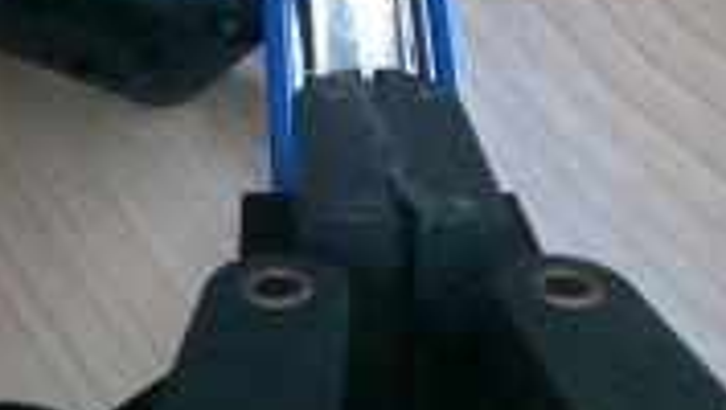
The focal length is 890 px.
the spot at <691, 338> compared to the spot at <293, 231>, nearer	The spot at <293, 231>.
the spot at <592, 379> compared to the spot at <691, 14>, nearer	The spot at <592, 379>.
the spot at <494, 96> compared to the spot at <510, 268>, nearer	The spot at <510, 268>.
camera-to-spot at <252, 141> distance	5.9 inches.
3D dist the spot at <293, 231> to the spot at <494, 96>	3.2 inches.
